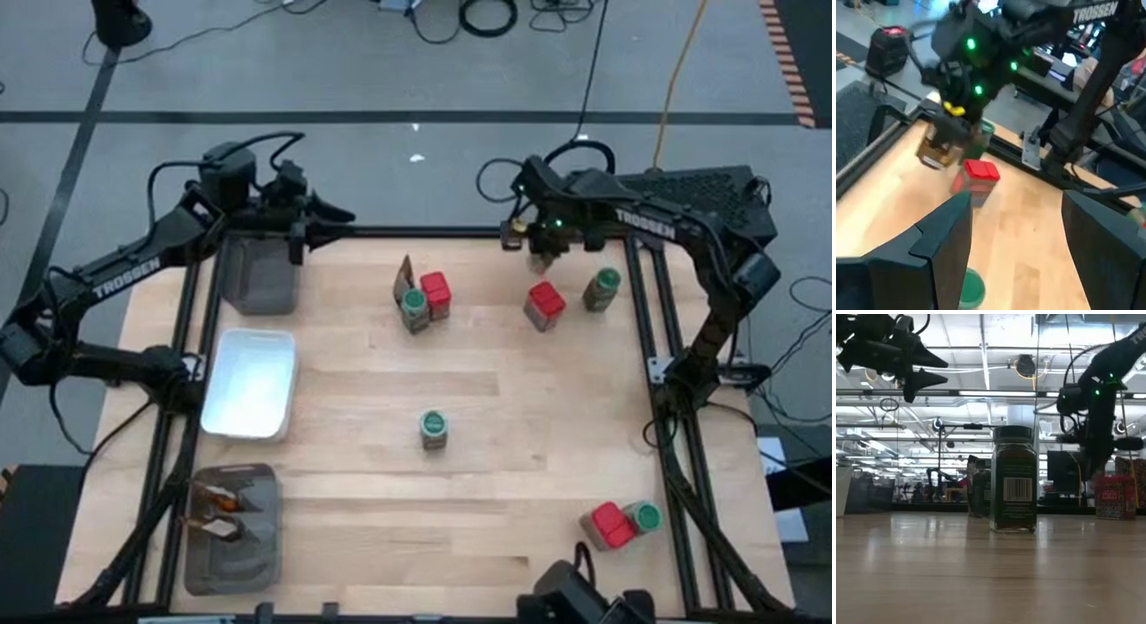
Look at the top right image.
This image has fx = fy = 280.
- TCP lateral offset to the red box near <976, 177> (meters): 0.038 left
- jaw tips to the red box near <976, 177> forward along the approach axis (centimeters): 34.5
